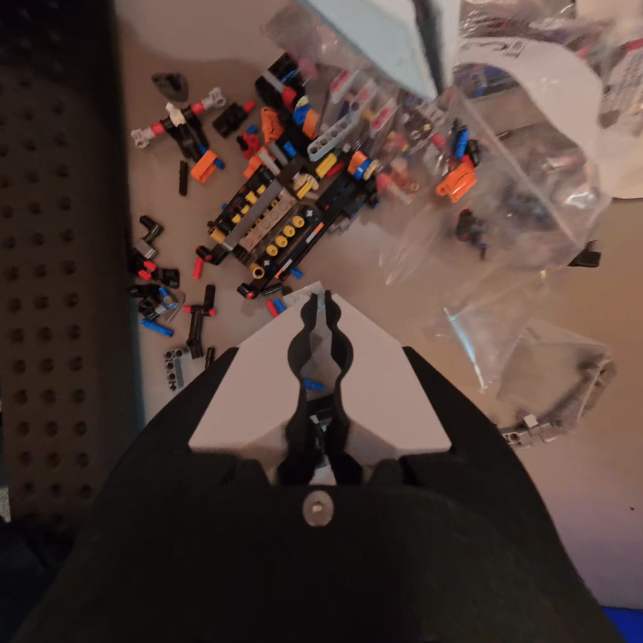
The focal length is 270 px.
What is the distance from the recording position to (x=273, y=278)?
0.656 ft

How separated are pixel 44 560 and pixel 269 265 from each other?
0.242 m

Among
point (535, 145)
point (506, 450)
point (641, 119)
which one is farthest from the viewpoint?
point (641, 119)

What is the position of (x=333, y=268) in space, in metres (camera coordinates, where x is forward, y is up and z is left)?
(0.199, 0.039, -0.009)

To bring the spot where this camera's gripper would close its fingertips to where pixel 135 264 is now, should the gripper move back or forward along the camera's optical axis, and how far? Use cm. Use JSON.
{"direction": "forward", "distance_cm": 4.7}

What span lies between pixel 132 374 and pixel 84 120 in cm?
17.7

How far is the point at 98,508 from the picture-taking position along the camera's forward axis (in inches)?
2.07

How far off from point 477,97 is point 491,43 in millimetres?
48

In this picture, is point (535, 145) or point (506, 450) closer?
point (506, 450)

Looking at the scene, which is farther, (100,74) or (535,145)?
(100,74)

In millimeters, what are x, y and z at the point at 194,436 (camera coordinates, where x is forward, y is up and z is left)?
(66, -28, 31)

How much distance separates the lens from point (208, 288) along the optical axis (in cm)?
19.5

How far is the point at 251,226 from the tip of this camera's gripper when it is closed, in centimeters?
7.1

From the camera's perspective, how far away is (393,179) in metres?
0.176

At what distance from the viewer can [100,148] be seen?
187 millimetres

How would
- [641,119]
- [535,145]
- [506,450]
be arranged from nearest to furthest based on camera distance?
[506,450] < [535,145] < [641,119]

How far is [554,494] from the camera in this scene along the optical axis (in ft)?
0.624

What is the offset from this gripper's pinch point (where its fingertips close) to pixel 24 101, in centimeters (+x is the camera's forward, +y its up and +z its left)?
(3.3, 13.6, 20.4)

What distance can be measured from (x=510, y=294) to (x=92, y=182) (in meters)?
0.293

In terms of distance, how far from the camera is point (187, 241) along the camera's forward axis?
0.669 feet

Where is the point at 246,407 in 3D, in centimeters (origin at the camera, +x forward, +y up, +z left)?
(7.3, -2.3, 2.0)

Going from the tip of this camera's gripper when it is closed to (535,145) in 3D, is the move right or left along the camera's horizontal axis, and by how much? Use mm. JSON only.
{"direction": "right", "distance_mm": 109}

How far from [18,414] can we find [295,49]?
1.024 ft

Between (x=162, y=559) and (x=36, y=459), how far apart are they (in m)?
0.233

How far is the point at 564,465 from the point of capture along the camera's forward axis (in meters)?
0.190

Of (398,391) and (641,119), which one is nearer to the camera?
(398,391)

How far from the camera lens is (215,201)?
0.203 metres
